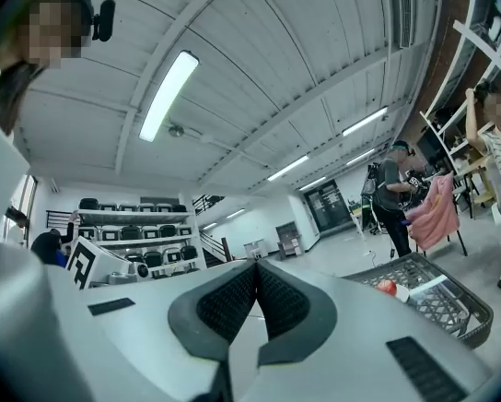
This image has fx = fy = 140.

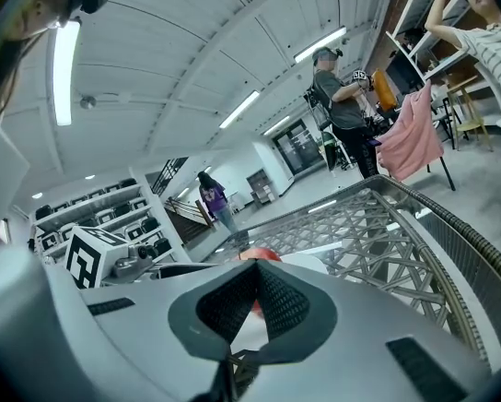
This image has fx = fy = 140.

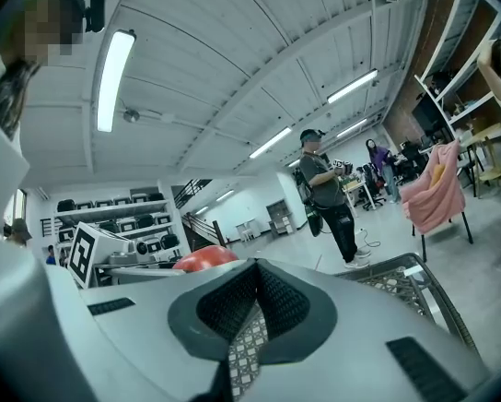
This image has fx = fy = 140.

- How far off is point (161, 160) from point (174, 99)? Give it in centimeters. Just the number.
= 158
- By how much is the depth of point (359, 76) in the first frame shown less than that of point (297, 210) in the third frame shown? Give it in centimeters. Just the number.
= 331
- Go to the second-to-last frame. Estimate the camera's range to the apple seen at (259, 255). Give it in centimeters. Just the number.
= 16
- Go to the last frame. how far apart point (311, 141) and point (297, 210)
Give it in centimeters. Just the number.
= 367
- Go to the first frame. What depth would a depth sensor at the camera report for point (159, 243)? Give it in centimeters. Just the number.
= 216
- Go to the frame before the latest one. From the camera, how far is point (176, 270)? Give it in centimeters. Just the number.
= 19
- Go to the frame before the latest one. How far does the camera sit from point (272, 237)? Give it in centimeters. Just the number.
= 40
